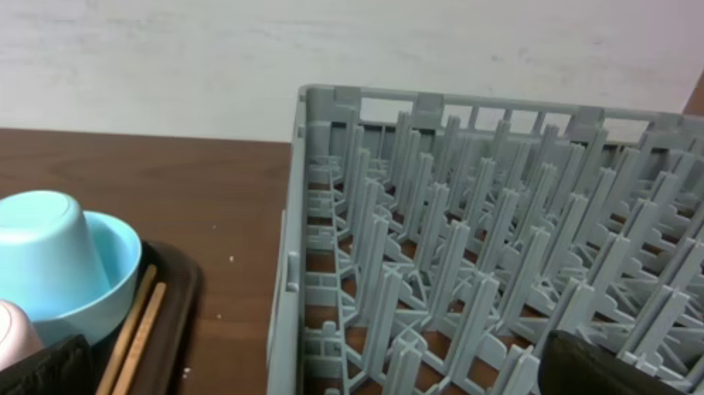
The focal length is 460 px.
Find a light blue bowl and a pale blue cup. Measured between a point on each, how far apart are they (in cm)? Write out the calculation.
Light blue bowl: at (91, 320), depth ≈ 27.2 cm
Pale blue cup: at (44, 275), depth ≈ 26.3 cm
Gap in the image plane ≈ 3.6 cm
Depth gap = 27.2 - 26.3 = 0.9 cm
Total distance = √(gap in the image plane² + depth gap²) = √(3.6² + 0.9²) = 3.7 cm
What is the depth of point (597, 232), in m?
0.439
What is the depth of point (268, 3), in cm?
53.1
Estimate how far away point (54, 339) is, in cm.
26.2
